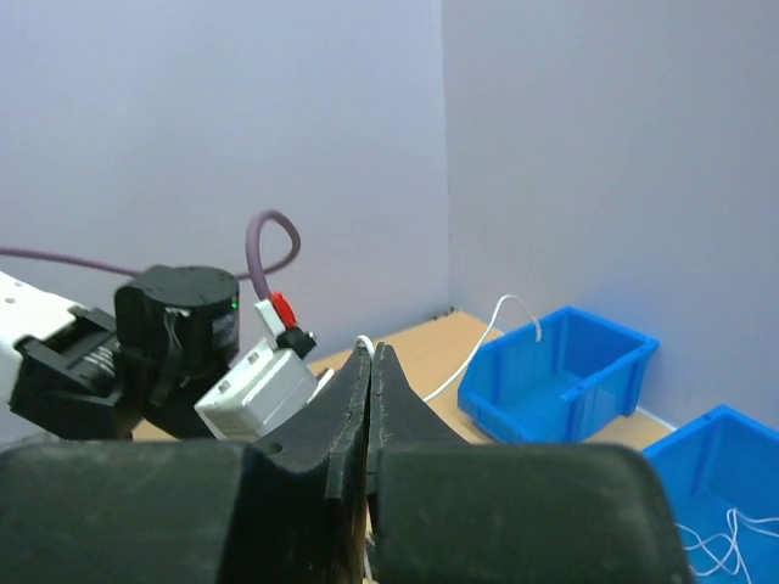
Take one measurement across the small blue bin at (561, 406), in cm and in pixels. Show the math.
Actual span ≈ 24.3 cm
Edge pixels: (477, 352), (633, 411)
Span in pixels = √((633 − 477)² + (411 − 352)²) = 167 px
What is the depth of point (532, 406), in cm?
71.3
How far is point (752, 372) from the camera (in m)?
0.556
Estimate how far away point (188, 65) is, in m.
0.657
